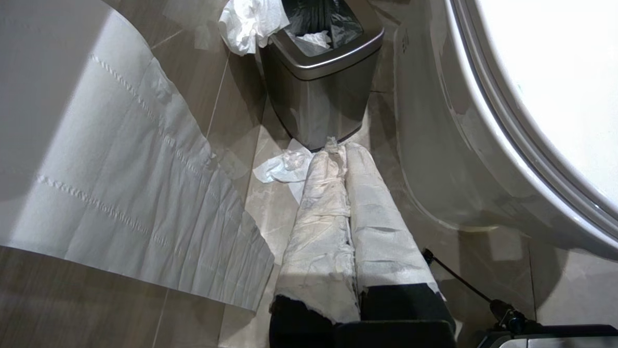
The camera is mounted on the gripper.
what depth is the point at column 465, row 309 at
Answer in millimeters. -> About 661 millimeters from the camera.
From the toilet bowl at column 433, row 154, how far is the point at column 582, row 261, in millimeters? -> Approximately 420 millimeters.
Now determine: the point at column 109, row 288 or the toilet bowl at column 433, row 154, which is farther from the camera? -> the toilet bowl at column 433, row 154
